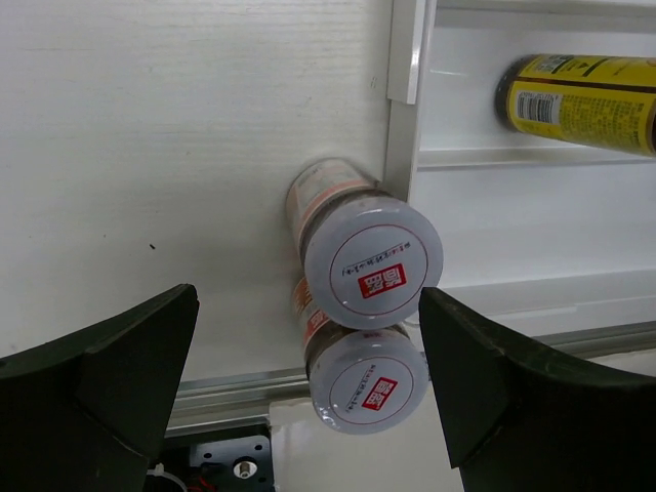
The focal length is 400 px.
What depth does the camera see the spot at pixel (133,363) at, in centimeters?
10.2 cm
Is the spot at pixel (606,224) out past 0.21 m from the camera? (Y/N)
Y
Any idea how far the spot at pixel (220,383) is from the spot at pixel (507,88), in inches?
11.0 in
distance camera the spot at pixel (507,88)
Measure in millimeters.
232 mm
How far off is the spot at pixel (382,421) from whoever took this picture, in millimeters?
214 mm
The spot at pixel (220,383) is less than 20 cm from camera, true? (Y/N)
N
